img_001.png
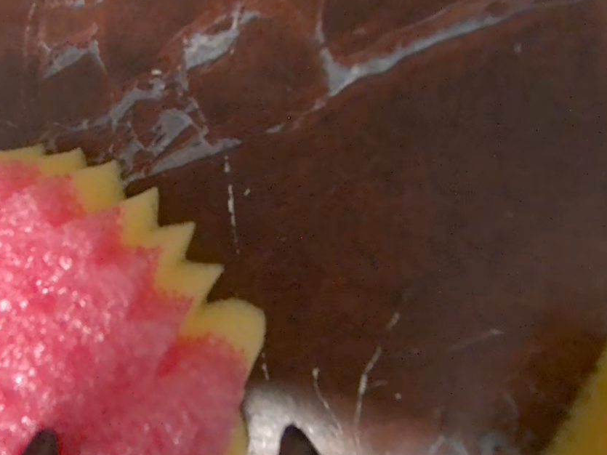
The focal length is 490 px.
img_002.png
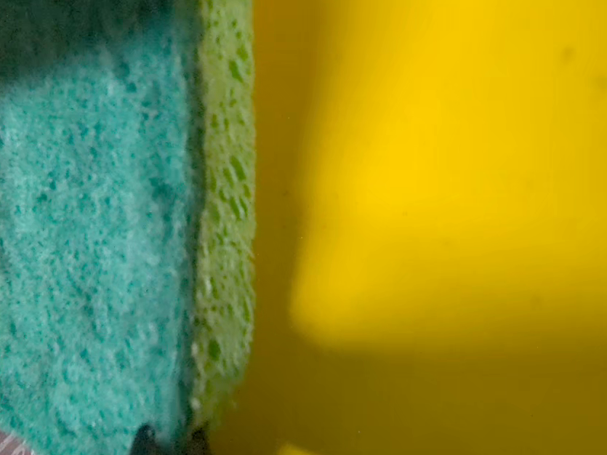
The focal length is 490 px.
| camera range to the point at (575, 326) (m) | 0.080 |
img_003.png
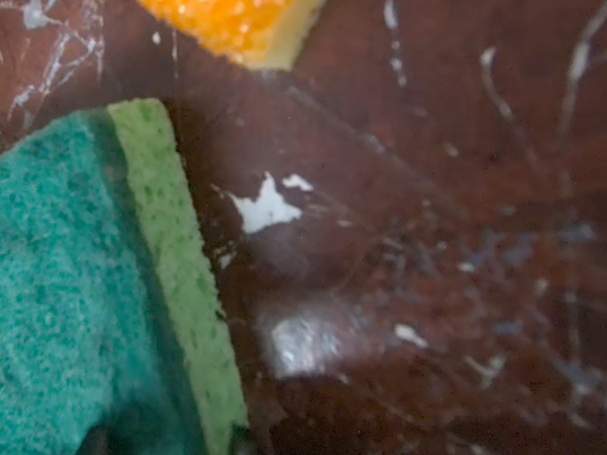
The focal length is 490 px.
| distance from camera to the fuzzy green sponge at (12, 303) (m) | 0.090 |
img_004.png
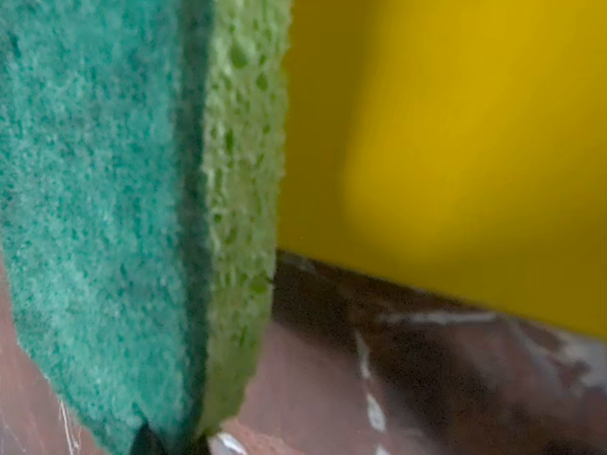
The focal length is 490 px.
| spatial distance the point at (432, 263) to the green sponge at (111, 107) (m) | 0.059 |
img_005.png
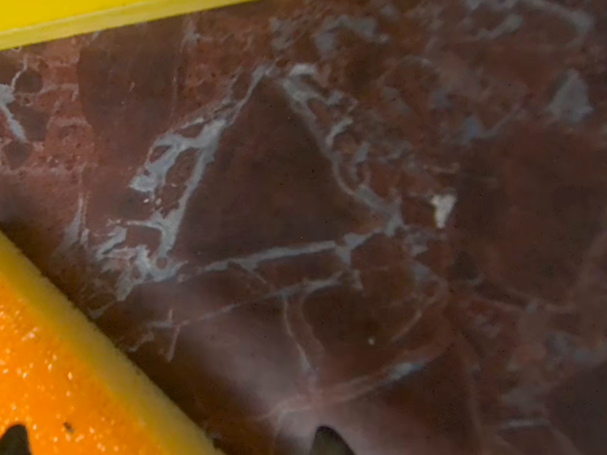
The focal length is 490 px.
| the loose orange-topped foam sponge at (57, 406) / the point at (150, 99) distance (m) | 0.075 |
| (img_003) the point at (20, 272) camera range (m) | 0.087 |
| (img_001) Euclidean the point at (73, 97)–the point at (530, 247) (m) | 0.101 |
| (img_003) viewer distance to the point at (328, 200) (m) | 0.087 |
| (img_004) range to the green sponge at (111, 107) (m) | 0.071 |
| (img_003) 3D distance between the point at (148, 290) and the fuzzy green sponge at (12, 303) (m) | 0.035 |
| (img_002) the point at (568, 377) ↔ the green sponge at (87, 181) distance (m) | 0.077 |
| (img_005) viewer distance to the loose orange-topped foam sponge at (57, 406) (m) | 0.111 |
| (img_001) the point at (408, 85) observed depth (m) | 0.106 |
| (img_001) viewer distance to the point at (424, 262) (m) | 0.114 |
